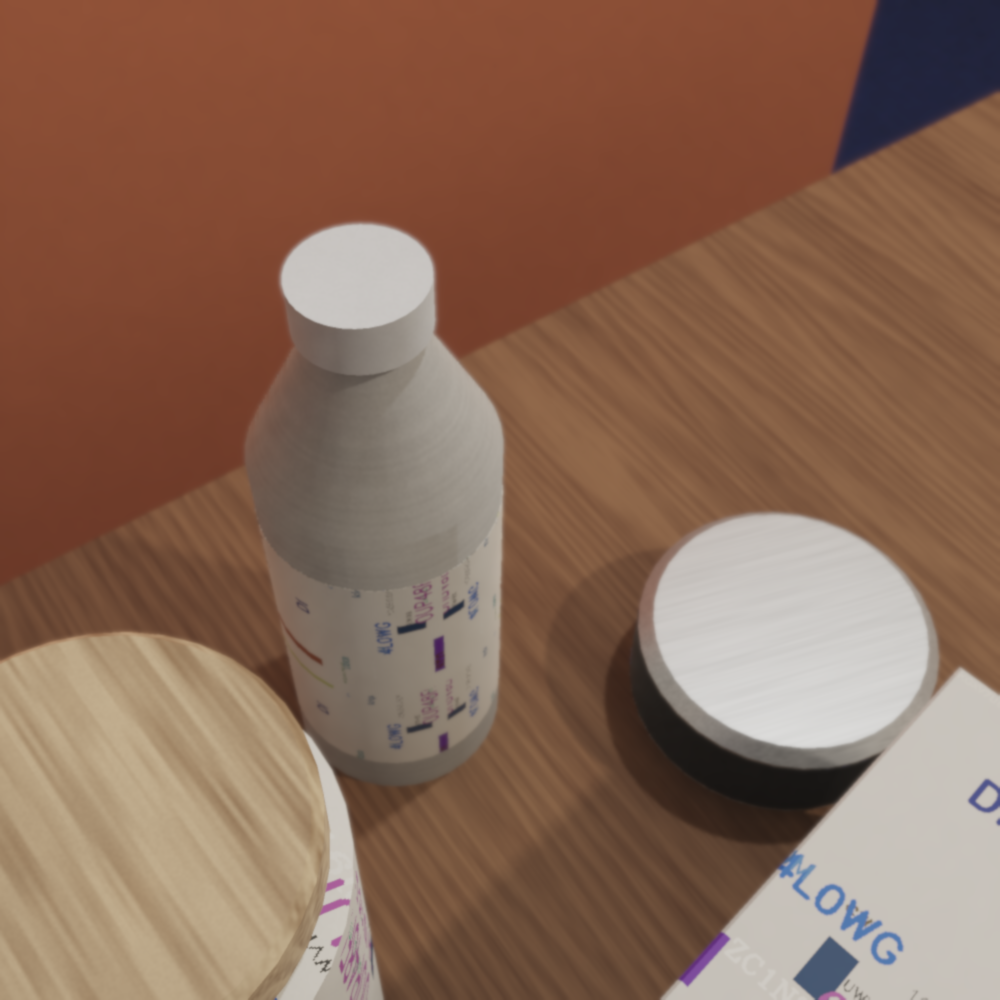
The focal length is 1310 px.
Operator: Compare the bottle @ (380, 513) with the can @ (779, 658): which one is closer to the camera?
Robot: bottle
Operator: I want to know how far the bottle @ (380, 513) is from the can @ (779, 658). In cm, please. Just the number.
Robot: 13.9
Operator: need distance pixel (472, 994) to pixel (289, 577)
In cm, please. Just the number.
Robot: 12.4
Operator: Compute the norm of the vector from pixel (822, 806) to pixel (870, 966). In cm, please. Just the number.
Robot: 11.3
